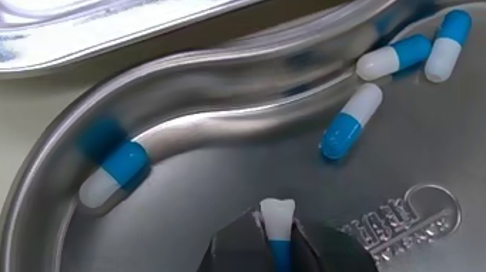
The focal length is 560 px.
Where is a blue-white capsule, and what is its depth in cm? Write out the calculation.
Position in the image: (455, 27)
Endpoints: (432, 80), (464, 10)
Apparent span = √((464 − 432)² + (80 − 10)²) = 77 px
True span ≈ 2.1 cm
Distance from the camera = focal length × true span ÷ apparent span = 560 × 2.1 ÷ 77 = 15.3 cm
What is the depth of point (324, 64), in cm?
14.4
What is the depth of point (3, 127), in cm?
15.0
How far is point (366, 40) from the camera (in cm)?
14.4
